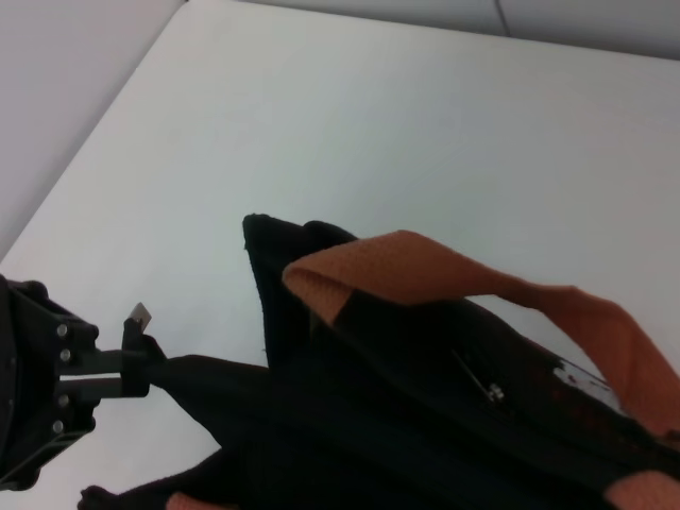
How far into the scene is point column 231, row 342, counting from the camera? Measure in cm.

The camera is 49.4 centimetres from point column 231, row 342.

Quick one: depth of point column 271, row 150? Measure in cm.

The camera is 56.7 centimetres from point column 271, row 150.

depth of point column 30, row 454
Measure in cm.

Close to 25.9 centimetres.

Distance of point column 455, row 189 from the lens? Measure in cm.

Depth: 46.1 centimetres.

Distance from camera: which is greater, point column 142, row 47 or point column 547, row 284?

Point column 142, row 47.

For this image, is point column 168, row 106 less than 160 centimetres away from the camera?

yes

